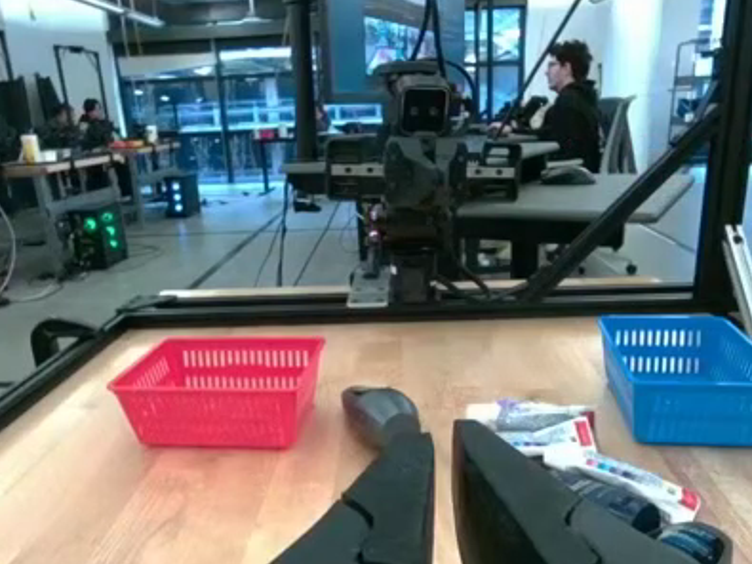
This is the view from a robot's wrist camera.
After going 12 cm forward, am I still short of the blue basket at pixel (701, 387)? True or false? true
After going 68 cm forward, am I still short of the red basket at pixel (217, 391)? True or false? false
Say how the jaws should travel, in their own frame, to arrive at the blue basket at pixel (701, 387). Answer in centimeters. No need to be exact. In the end effector's own frame, reaching the blue basket at pixel (701, 387) takes a move of 22 cm to the right, 13 cm down and 30 cm forward.
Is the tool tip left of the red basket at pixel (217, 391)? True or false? false
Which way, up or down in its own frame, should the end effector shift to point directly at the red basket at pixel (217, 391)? For pointing at the red basket at pixel (217, 391), the required vertical shift in the end effector's frame is down.
